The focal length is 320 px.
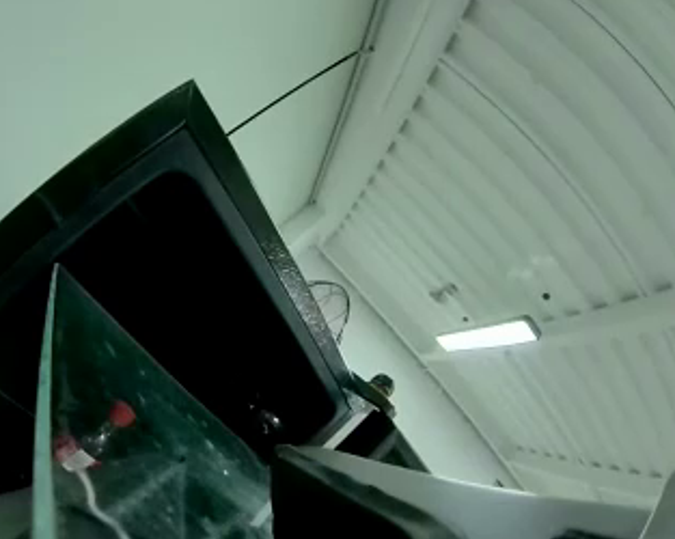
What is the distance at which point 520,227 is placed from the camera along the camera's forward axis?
6.914 feet

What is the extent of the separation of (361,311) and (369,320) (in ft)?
0.47

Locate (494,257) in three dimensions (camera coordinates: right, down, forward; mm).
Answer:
(1143, -93, 2430)

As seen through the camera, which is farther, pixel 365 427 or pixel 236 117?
pixel 236 117

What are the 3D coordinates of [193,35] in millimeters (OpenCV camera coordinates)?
(-350, -670, 749)

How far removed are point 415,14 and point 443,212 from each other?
1418 mm

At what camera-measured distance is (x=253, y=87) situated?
115.9 cm

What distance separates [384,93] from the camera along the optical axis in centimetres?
179.2

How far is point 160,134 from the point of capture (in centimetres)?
15.5

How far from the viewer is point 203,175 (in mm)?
183

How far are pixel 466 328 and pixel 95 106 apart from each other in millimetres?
2663

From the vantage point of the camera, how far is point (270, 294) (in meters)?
0.24

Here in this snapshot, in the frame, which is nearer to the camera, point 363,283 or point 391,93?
point 391,93

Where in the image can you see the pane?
(54,436)

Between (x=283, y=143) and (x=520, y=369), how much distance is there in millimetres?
2742

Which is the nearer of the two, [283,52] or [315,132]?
[283,52]

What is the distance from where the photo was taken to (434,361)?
3.73m

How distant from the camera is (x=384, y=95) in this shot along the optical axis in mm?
1805
